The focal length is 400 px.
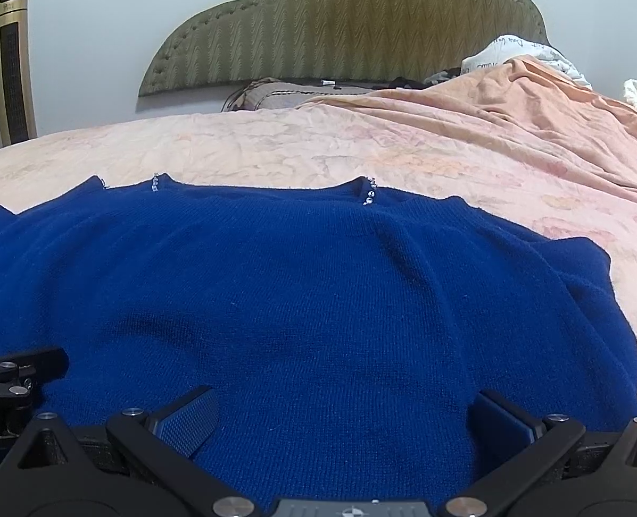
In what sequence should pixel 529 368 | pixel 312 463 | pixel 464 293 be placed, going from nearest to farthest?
pixel 312 463, pixel 529 368, pixel 464 293

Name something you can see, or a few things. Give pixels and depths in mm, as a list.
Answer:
- blue sweater (303, 316): 169 mm
- bed (622, 273): 224 mm
- green headboard (340, 24): 1323 mm

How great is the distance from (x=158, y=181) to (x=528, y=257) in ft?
0.997

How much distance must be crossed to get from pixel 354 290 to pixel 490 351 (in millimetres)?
69

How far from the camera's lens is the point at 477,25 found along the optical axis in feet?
4.723

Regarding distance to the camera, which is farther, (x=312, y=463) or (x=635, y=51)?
(x=635, y=51)

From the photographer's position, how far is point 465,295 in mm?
180

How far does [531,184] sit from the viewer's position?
0.369 metres

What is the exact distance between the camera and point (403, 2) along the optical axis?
4.338 ft

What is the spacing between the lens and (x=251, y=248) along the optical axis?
21.4cm

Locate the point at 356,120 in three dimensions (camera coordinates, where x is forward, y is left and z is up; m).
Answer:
(0.581, -0.055, 0.213)

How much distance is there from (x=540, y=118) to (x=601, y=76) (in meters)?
1.806

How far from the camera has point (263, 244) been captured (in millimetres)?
218

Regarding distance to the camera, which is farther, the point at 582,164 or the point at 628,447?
the point at 582,164

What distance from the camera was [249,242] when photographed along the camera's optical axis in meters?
0.218

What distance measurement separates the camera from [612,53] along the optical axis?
4.943ft

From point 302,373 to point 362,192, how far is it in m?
0.187

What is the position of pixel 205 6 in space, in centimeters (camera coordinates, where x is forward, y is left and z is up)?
(118.7, 42.7, 92.5)
